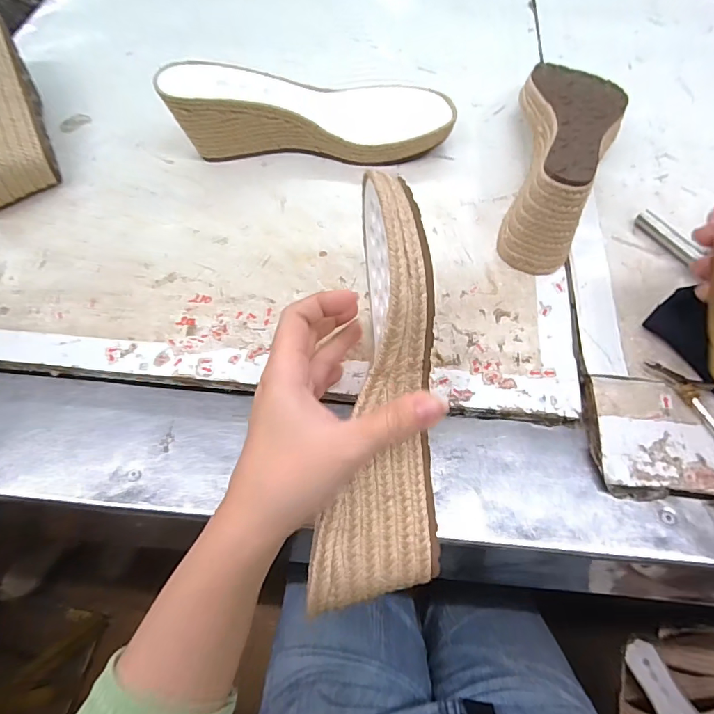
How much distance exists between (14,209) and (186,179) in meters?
0.16

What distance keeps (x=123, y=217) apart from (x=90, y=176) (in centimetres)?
7.7

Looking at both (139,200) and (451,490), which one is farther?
(139,200)

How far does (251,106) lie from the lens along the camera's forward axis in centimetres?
39.6

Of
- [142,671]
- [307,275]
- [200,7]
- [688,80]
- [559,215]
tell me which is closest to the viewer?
[142,671]

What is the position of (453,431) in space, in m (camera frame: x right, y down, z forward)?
(0.068, 0.052, 0.322)

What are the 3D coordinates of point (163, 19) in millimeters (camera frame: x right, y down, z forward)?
(-246, -430, 583)

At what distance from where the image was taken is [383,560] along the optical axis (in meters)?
0.25

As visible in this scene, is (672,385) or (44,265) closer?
(672,385)

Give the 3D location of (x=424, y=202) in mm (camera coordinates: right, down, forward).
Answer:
(59, -136, 404)

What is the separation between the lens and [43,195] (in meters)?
0.44

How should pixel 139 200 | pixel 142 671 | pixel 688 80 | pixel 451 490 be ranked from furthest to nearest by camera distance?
1. pixel 688 80
2. pixel 139 200
3. pixel 451 490
4. pixel 142 671

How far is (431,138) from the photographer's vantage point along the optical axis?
41.2 cm

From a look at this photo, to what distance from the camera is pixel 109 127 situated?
480mm

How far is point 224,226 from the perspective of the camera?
399mm

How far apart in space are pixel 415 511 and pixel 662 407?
187 millimetres

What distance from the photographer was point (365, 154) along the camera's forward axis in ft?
1.37

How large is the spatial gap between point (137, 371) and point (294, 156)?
0.25m

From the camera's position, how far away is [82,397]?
35.2 centimetres

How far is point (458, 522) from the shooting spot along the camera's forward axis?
0.29 m

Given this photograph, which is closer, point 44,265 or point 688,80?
point 44,265

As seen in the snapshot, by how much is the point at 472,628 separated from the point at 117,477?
37.0 centimetres

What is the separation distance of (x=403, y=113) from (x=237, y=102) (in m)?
0.15
